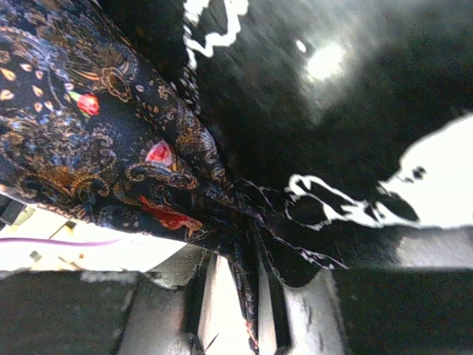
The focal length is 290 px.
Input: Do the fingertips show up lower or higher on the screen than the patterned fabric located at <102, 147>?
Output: lower
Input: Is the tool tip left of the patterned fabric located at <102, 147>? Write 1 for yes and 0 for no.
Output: 0
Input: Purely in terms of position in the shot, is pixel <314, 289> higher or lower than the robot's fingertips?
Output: lower
